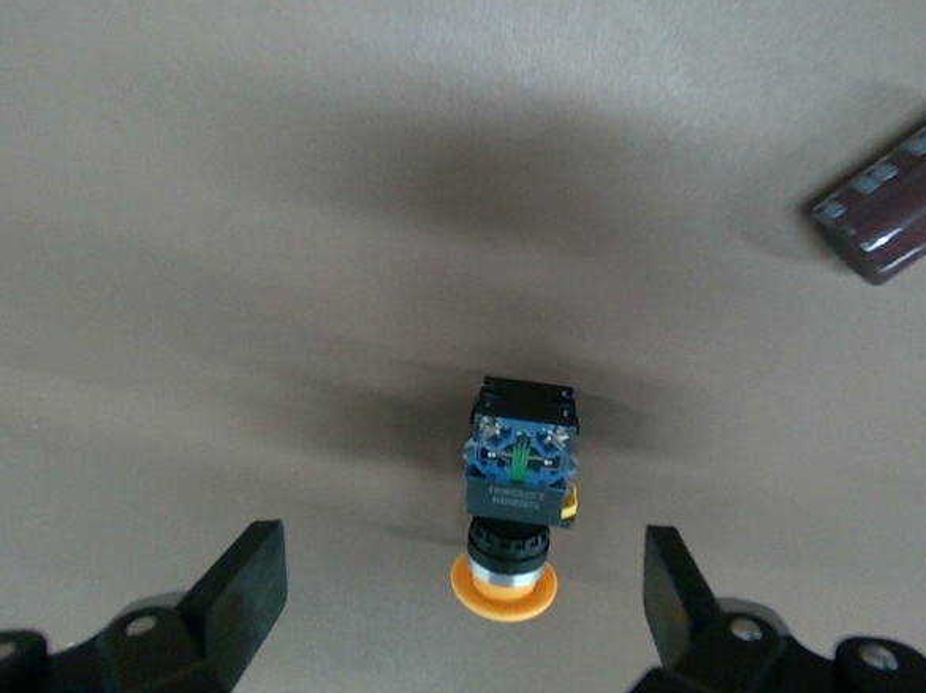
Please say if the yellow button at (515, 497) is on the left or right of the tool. That's right.
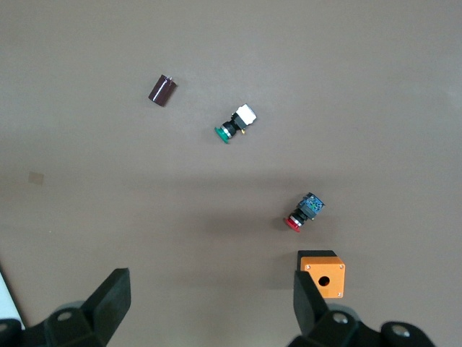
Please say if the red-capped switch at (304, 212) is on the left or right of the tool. That's right.
